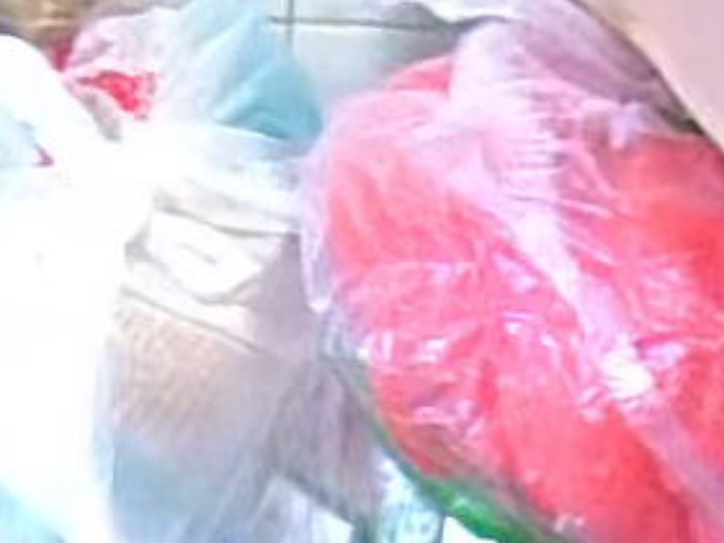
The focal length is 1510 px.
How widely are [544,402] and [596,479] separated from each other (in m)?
0.020

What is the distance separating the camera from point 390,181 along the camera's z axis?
1.081 feet

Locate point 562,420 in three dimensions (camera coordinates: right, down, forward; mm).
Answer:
(42, 31, 319)

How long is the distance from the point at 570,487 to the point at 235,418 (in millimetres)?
109

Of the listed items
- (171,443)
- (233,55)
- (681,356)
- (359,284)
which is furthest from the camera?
(233,55)

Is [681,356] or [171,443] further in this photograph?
[171,443]

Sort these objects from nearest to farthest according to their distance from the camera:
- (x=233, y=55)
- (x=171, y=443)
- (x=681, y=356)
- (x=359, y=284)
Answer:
(x=681, y=356) < (x=359, y=284) < (x=171, y=443) < (x=233, y=55)

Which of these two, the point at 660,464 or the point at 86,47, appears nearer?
the point at 660,464

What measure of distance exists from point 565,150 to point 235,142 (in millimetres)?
135

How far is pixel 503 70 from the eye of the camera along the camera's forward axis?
327 millimetres

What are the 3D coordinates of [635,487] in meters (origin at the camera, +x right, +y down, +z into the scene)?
(0.057, 0.045, 0.319)

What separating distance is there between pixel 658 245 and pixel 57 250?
0.514ft

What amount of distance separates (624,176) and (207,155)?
0.139 meters

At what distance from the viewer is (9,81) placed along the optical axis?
37.1 centimetres

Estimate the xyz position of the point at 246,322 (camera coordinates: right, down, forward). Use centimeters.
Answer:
(-3.2, 1.4, 41.1)

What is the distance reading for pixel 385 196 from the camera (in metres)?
0.333

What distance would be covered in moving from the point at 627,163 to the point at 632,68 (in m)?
0.040

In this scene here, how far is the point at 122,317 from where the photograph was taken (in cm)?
38.6

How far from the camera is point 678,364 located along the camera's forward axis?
11.98 inches

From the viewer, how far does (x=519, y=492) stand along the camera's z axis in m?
0.336

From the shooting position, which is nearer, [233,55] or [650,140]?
[650,140]

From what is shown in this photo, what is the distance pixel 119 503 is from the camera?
37.9 cm

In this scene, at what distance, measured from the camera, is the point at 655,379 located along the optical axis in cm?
30.6
